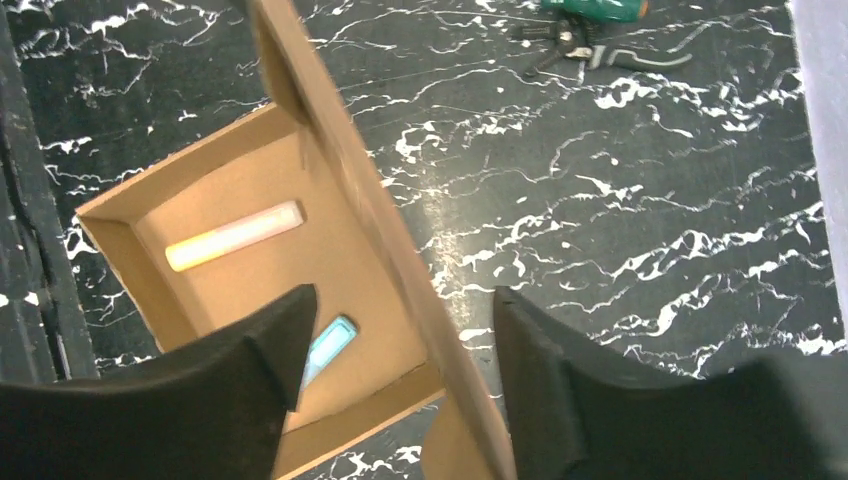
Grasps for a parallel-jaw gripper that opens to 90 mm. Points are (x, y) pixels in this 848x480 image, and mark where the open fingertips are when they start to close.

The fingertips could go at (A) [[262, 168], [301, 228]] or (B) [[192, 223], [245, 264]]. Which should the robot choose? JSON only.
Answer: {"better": "B", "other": "off_balance"}

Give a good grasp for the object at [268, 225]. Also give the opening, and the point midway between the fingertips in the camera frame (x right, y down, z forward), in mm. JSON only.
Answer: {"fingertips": [[228, 209], [248, 260]], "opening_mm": 49, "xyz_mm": [-166, -9, 386]}

